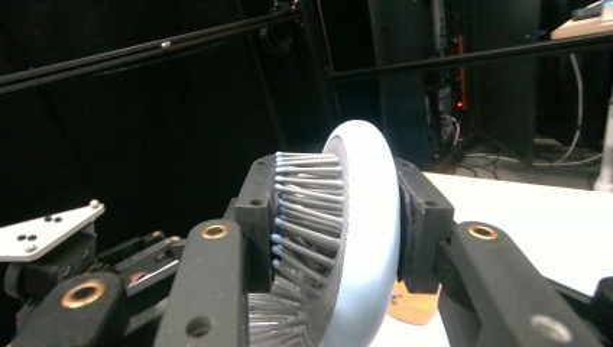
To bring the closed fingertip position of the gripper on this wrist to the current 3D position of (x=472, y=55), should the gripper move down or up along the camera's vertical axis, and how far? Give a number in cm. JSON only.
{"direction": "up", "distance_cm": 38.2}

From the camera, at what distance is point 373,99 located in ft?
4.709

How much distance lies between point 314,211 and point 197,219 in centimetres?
124.5

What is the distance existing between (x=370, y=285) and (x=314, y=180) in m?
0.038

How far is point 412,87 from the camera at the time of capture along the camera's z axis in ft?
4.843

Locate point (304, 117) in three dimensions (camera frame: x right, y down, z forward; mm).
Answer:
(-8, -278, 1576)

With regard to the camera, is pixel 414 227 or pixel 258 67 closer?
pixel 414 227

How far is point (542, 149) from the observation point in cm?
167.3

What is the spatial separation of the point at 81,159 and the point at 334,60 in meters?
1.090

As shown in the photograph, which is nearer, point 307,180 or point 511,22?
point 307,180

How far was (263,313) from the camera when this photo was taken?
96mm

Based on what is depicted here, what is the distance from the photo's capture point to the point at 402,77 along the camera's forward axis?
143.3 centimetres

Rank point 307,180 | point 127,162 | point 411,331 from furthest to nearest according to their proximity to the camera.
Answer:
1. point 127,162
2. point 411,331
3. point 307,180

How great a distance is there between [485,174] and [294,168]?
180.9cm

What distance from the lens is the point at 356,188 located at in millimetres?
82

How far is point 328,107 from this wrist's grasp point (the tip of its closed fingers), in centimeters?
146.4

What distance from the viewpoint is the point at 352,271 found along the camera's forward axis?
0.247ft

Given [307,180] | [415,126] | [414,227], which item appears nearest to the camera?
[414,227]

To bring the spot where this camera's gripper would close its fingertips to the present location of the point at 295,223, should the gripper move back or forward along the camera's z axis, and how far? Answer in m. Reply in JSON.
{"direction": "back", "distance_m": 0.020}

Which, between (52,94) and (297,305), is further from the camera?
(52,94)

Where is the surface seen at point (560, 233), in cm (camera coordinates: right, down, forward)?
(28.2, 6.7, 34.5)

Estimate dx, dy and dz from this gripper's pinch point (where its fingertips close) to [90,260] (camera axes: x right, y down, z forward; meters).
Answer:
(-0.183, 0.064, 0.139)

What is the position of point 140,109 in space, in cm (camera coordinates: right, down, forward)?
(-55.7, -21.7, 105.5)

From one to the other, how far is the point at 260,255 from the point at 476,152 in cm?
204.8

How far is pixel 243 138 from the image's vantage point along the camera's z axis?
4.431ft

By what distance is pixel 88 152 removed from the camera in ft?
3.206

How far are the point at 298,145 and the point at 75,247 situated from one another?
4.455ft
